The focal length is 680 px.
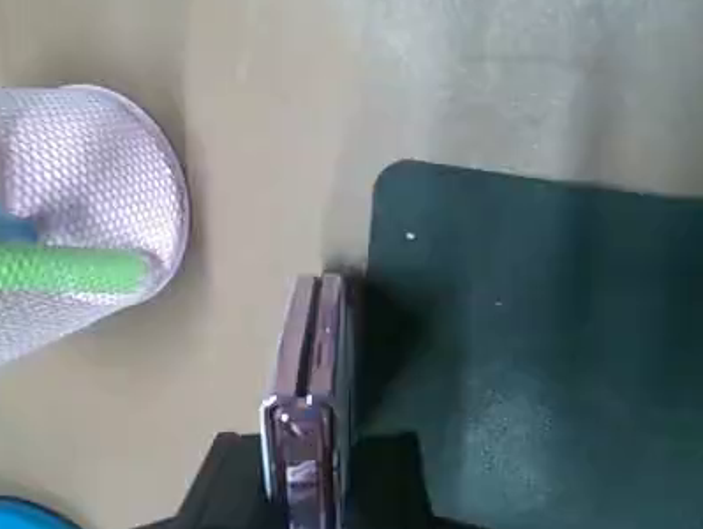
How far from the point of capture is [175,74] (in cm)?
22.6

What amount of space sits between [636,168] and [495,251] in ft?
0.149

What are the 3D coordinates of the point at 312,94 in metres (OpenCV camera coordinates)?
(-0.012, -0.053, 0.211)

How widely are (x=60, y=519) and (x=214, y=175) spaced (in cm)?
18.1

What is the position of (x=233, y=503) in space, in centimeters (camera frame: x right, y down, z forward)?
(-2.0, 4.1, 11.9)

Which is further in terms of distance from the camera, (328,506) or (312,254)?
(312,254)

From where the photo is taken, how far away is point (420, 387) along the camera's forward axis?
22.3 centimetres

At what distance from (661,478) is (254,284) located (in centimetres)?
14.3

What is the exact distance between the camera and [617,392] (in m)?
0.201

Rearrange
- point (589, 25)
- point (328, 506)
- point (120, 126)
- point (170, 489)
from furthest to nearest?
point (170, 489) > point (120, 126) > point (589, 25) > point (328, 506)

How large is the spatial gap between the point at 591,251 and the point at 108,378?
190mm

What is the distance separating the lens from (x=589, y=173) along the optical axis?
188 mm

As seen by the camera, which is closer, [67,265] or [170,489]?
[67,265]

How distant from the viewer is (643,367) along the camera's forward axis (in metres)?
0.196

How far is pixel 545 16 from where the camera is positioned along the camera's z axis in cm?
18.1

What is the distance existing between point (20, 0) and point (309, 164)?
0.405ft

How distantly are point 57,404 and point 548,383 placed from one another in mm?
202

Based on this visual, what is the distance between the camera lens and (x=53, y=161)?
0.215m

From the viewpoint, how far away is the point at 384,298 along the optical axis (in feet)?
0.721

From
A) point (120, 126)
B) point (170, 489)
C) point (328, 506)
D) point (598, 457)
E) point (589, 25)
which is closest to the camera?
point (328, 506)

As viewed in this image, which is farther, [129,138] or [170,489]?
[170,489]

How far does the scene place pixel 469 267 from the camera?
0.207 m

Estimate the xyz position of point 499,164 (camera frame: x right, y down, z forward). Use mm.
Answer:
(43, -29, 196)
